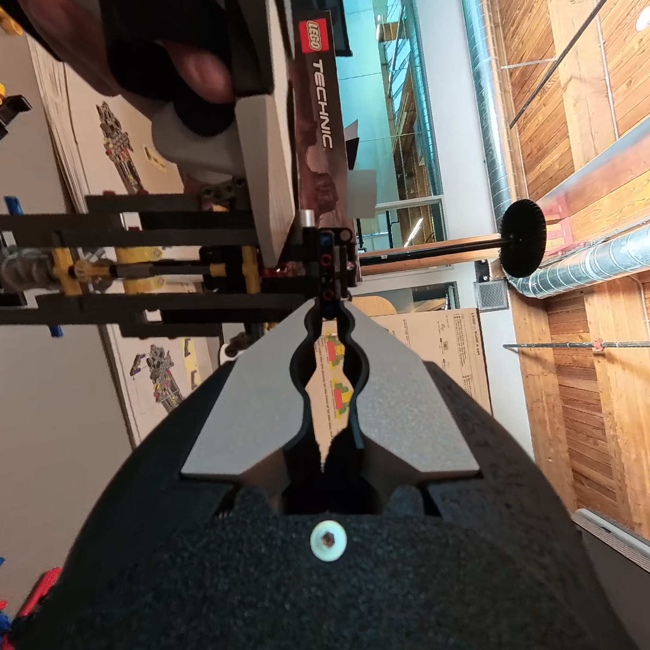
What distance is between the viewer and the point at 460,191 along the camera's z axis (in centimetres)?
400.1

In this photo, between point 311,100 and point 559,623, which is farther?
point 311,100

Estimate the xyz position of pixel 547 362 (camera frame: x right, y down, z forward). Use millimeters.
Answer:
(2815, 478, 3687)

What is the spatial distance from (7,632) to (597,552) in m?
0.818

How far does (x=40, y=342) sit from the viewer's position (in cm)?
22.8

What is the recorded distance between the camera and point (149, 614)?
0.041 m

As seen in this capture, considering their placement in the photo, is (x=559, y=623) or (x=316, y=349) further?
(x=316, y=349)

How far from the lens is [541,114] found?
11.592 ft

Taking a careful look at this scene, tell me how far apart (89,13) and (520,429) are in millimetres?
4671

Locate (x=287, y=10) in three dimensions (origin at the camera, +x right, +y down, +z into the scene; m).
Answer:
(-0.017, -0.147, 0.146)

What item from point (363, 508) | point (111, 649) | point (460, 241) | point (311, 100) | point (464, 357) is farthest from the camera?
point (460, 241)

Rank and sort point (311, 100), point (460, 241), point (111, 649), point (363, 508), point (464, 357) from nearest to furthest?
1. point (111, 649)
2. point (363, 508)
3. point (311, 100)
4. point (464, 357)
5. point (460, 241)

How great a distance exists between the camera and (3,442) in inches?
7.66

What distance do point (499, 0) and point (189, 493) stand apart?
6.357 m

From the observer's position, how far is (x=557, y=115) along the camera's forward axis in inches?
130.08

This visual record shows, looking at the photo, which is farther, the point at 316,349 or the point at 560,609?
the point at 316,349

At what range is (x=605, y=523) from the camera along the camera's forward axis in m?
0.531

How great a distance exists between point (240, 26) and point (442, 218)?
4.440 metres

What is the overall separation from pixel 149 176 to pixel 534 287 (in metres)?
3.162

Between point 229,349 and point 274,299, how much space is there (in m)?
0.046

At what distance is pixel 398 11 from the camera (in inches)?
172.94

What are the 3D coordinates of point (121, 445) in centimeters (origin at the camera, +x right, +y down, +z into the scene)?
(-19.4, 11.5, 28.7)

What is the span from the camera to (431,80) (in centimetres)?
414.0
